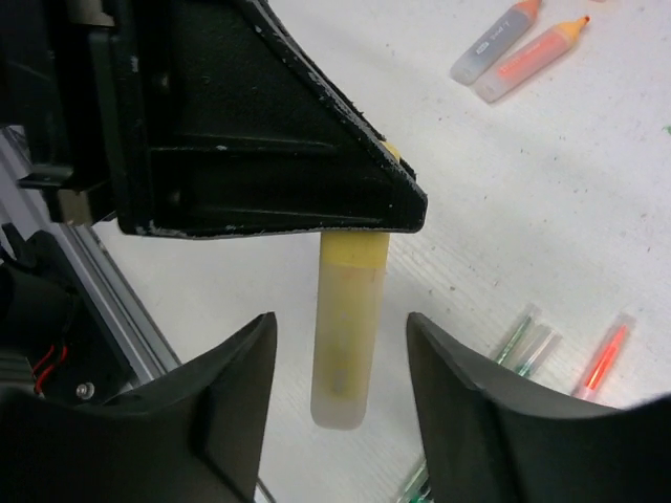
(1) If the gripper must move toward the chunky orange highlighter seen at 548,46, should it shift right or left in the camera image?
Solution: right
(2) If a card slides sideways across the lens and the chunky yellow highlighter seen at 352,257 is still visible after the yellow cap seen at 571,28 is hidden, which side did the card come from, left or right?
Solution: right
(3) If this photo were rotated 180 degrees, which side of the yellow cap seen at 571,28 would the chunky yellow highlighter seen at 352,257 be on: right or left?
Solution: right
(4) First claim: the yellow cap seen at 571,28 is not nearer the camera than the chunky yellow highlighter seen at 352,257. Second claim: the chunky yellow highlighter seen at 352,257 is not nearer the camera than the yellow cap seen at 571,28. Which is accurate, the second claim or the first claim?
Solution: the first claim
